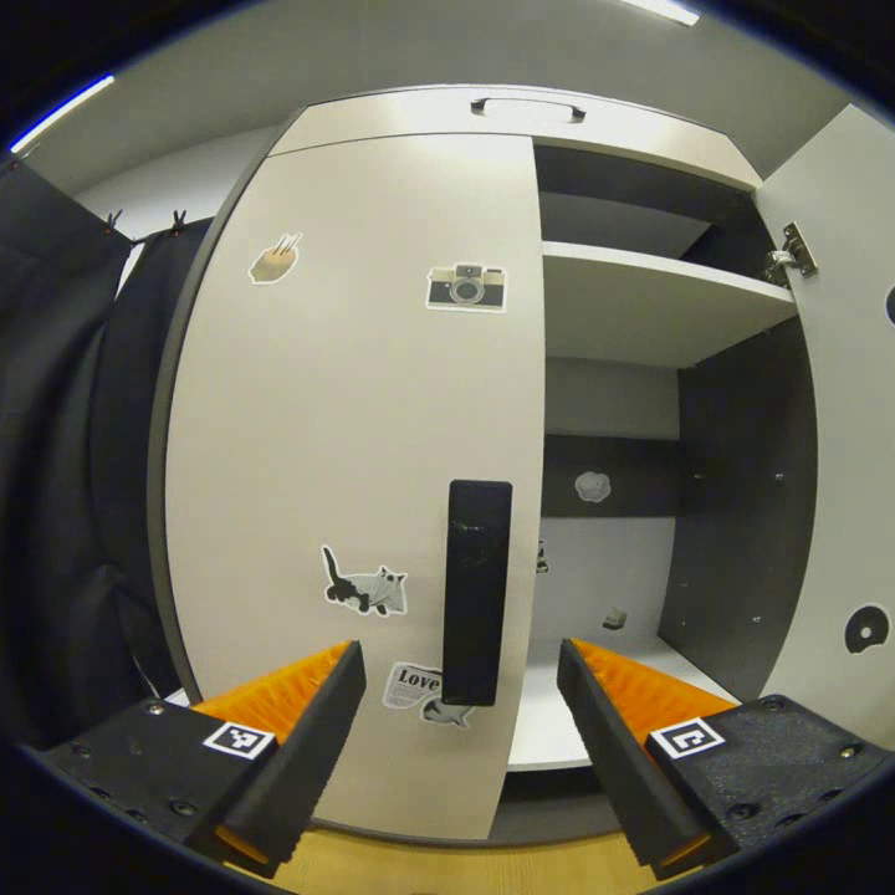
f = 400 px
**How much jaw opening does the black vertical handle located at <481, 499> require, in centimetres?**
3.0 cm

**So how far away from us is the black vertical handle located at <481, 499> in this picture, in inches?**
7.3 in

